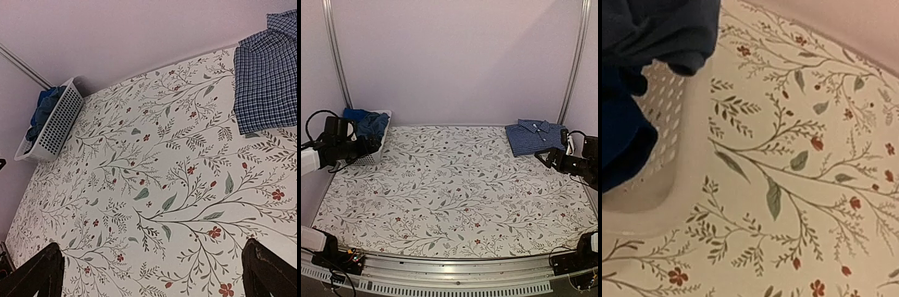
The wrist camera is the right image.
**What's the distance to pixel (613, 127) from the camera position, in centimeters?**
22.5 cm.

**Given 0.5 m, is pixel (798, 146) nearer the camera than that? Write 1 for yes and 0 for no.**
1

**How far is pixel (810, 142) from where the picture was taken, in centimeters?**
38.1 cm.

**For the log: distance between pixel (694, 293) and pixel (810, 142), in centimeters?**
19.4 cm.

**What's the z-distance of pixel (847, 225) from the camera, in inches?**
14.0 in.

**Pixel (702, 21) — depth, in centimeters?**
19.2 cm.

